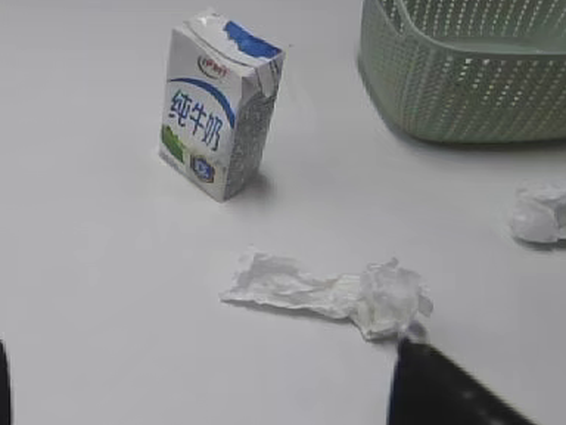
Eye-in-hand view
Going 0.097 m along the direction the fingers point: short of the paper at column 383, row 300 still? Yes or no?
=> yes
The basket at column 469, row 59 is how far from the camera in metres? No need to be exact. Leave out the unit.
=> 0.45
Which way is the paper at column 383, row 300 from the fingertips, left or right, and how far in metres? No need to be exact. Leave out the unit. Count right as positive.
=> 0.10
